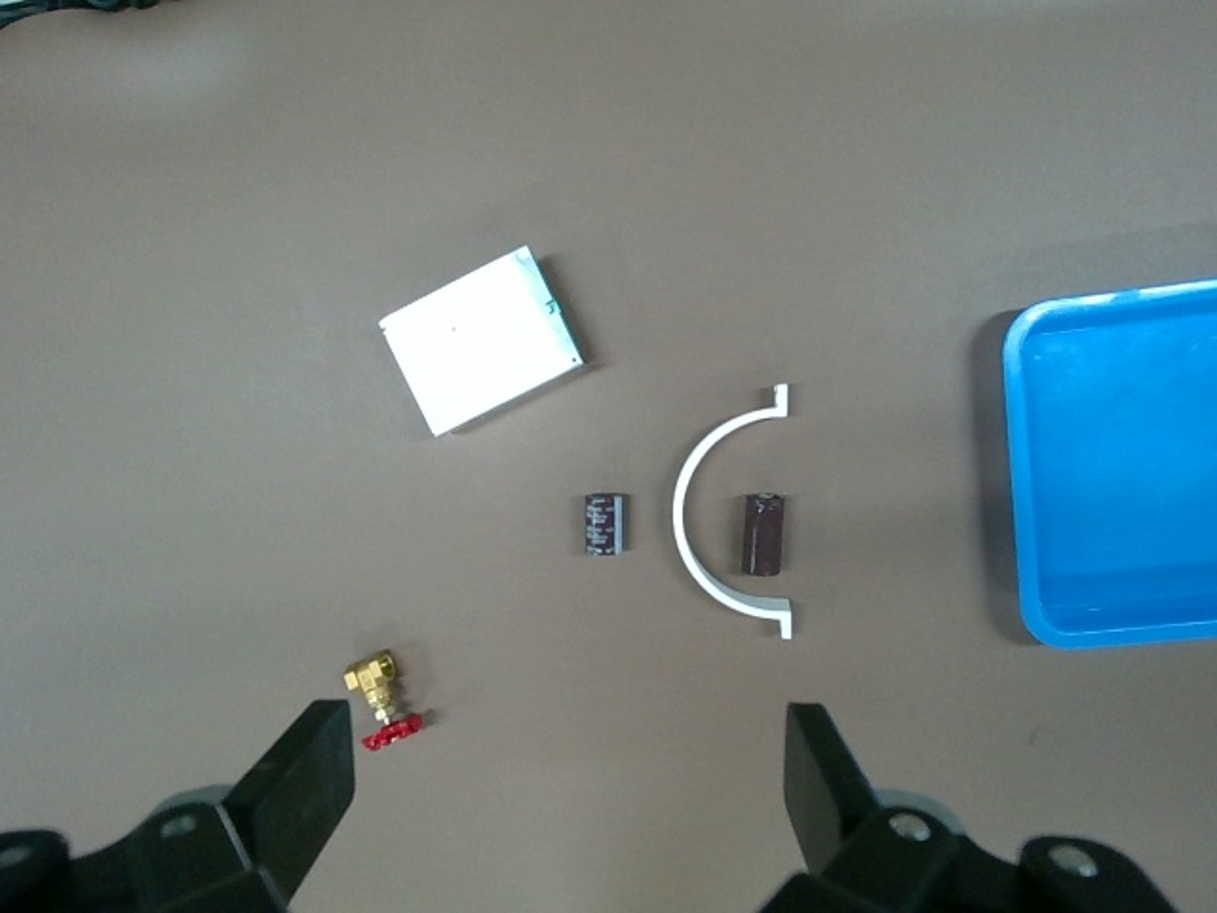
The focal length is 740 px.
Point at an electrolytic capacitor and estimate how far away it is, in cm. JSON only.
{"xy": [763, 508], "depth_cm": 57.0}
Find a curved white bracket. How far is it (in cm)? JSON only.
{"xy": [763, 607], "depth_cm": 58.1}
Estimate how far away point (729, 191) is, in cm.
57.1
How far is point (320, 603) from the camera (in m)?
0.634
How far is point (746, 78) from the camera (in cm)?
56.1
